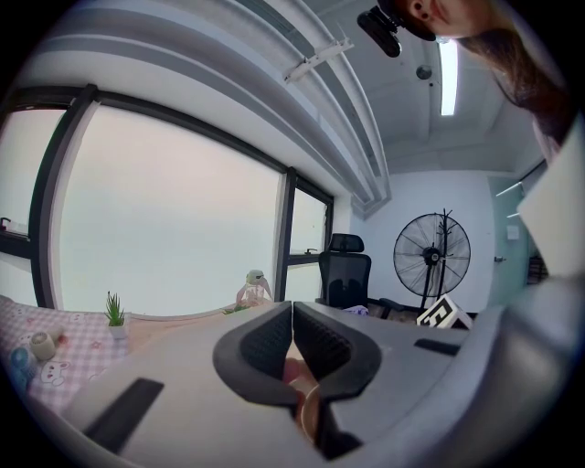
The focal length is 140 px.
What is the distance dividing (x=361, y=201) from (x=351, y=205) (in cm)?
75.8

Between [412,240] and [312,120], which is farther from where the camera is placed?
[412,240]

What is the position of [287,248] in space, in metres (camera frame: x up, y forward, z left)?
(-0.136, 1.267, 0.040)

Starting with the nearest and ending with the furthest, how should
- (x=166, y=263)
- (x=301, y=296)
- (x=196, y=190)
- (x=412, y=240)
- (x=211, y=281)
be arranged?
(x=166, y=263) → (x=196, y=190) → (x=211, y=281) → (x=412, y=240) → (x=301, y=296)

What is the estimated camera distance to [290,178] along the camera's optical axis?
1.271m

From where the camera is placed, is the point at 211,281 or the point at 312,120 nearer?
the point at 211,281

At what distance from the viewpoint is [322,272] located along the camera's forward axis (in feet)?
3.865

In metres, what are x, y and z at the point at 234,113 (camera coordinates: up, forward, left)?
(0.715, 0.630, 0.341)

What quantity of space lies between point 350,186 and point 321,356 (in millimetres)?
2105

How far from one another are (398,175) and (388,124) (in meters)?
1.003

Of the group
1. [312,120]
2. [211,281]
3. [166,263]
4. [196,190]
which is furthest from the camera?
[312,120]

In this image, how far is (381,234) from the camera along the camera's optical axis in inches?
92.20

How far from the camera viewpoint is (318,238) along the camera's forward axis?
1810 mm

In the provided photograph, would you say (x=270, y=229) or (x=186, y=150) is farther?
(x=270, y=229)

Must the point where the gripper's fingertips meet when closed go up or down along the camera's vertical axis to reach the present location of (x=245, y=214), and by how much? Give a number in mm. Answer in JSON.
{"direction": "up", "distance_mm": 202}

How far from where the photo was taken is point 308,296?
5.400ft

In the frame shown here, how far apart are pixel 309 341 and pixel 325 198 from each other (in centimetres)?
186.8

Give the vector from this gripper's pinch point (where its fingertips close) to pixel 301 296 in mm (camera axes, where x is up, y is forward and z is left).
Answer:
(-689, 1418, -103)

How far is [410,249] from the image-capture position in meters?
1.145

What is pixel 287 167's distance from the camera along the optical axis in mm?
1280

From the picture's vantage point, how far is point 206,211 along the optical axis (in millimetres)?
801

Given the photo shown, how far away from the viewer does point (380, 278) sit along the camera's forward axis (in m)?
2.264

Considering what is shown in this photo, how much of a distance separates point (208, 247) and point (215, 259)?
0.304 feet

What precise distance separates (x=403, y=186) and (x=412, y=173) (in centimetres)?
33.2

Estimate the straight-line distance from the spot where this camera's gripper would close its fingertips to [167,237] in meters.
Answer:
0.883

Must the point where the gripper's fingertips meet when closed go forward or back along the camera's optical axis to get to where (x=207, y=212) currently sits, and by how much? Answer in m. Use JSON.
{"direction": "forward", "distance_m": 0.695}

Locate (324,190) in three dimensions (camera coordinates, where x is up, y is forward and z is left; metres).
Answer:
(0.580, 1.781, -0.435)
